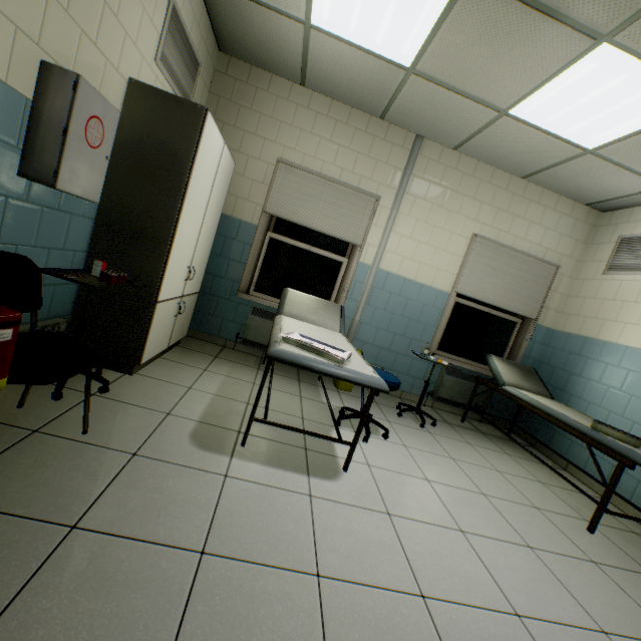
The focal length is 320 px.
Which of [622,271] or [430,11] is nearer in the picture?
[430,11]

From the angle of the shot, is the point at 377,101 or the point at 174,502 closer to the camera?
the point at 174,502

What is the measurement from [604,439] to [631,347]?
1.58 metres

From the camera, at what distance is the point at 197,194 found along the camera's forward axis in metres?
2.64

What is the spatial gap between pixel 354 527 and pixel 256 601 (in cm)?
70

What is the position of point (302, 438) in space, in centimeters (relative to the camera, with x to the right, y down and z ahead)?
(-14, 92, 249)

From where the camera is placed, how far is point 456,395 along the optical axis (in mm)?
4481

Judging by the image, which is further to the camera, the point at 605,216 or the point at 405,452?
the point at 605,216

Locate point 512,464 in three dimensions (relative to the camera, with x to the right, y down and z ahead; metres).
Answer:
(2.04, 1.54, 3.41)

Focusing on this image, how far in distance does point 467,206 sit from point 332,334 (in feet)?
8.66

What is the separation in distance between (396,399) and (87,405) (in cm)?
357

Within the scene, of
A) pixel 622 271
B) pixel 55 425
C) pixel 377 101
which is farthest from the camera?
pixel 622 271

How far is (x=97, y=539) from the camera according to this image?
4.02 feet

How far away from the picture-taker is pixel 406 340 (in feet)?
14.5

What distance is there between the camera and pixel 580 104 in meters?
2.72

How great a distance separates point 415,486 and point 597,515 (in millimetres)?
1509

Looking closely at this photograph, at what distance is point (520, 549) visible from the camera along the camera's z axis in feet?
6.66

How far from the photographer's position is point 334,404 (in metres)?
3.44

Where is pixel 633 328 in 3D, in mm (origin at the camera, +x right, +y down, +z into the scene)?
(3483, 90, 3577)

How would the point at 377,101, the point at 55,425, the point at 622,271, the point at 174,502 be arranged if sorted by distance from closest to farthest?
the point at 174,502, the point at 55,425, the point at 377,101, the point at 622,271

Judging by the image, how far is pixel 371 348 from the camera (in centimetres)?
439

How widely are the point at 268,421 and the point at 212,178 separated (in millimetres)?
2184

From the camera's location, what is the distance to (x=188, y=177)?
2.40 m
